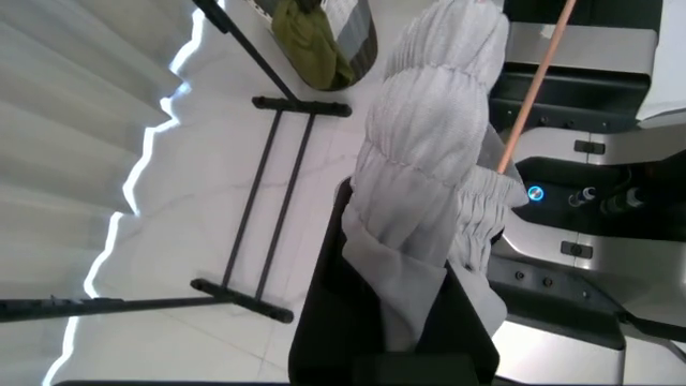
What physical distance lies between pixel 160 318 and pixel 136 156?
0.658 metres

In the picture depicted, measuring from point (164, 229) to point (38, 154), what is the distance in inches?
18.04

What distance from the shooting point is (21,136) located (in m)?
1.054

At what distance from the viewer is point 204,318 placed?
1190 mm

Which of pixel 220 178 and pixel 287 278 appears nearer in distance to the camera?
pixel 287 278

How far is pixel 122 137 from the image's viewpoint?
1350 millimetres

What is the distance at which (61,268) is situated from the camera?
1239 millimetres

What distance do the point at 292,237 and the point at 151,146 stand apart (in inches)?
30.51

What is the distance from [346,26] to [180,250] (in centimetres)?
97.1

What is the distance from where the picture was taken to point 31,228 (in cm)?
112.0

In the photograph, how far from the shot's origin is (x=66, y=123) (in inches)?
45.44

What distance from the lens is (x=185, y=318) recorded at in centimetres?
121.0

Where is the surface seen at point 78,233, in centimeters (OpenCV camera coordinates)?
(-96.1, 14.4, 126.2)

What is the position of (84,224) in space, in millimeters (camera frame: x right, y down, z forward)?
(-949, 113, 1273)

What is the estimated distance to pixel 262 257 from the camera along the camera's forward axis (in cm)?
118.5

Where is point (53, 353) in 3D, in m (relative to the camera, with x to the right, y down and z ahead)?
(-1.055, 0.585, 1.261)

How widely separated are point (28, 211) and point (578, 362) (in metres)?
1.455

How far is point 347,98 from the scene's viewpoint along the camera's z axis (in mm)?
1244

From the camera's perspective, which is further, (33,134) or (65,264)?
(65,264)

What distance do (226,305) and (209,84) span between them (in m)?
0.906
